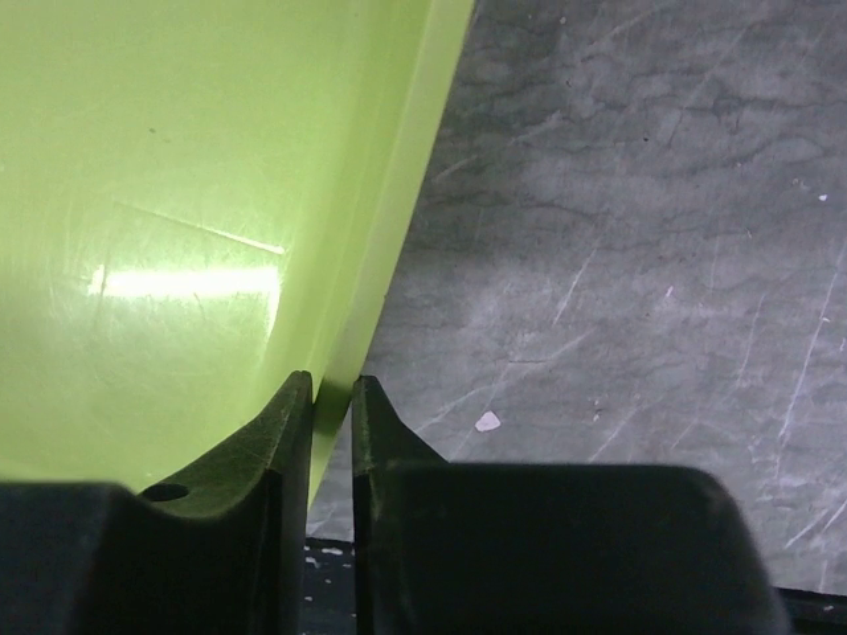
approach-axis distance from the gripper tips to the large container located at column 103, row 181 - 8.9 centimeters
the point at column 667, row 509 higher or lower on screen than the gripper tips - lower
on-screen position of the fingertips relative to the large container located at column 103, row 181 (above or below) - below
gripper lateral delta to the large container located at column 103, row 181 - left: 8.7 centimeters
